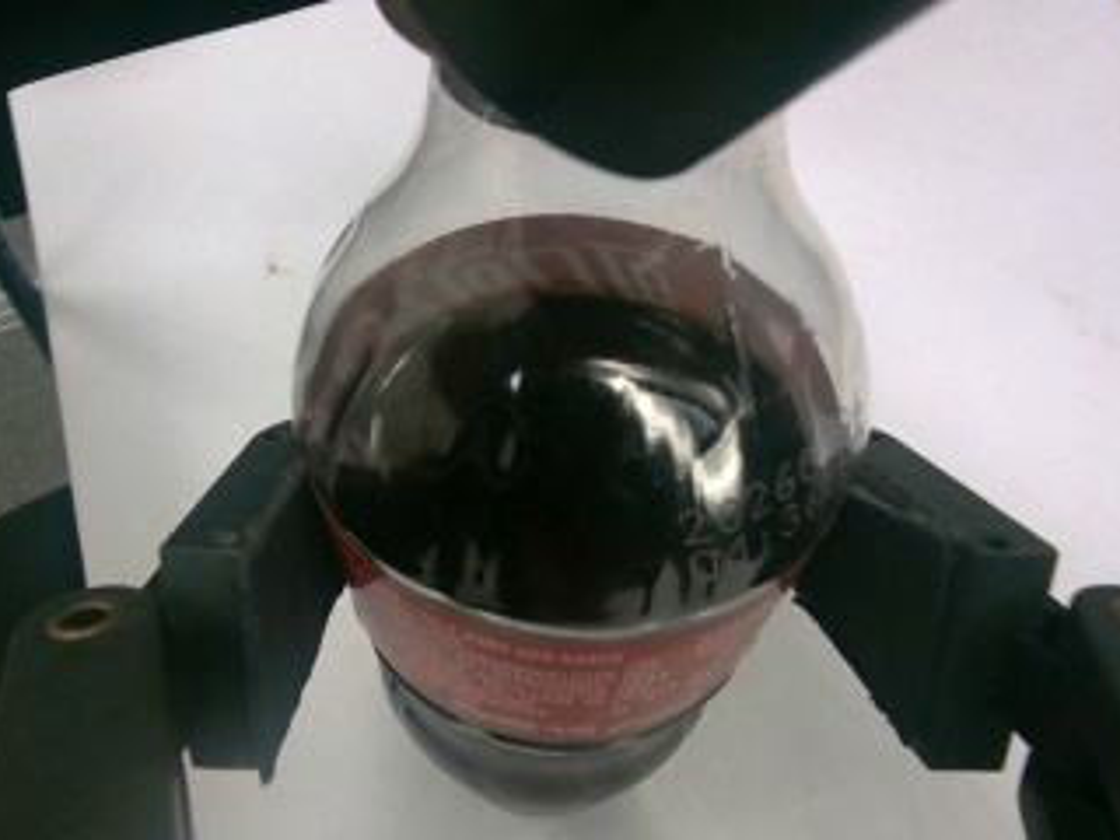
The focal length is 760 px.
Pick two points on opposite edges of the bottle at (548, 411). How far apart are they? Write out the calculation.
Physical span ≈ 5.8 cm
Edges: (322, 285), (807, 557)
Span in the image = sqrt((807 - 322)^2 + (557 - 285)^2) = 556 px
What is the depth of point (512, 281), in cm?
6.7
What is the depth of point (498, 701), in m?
0.084
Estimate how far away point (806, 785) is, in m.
0.167
